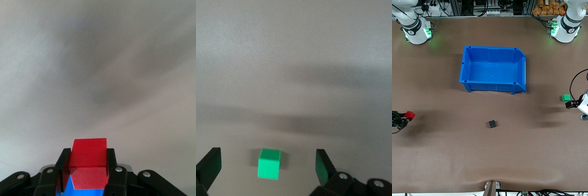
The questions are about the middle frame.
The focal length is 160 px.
Query: is the green cube located at (269, 163) thinner than 2 centimeters across
Result: No.
Query: Depth reading at the green cube located at (269, 163)?
Result: 26.6 centimeters.
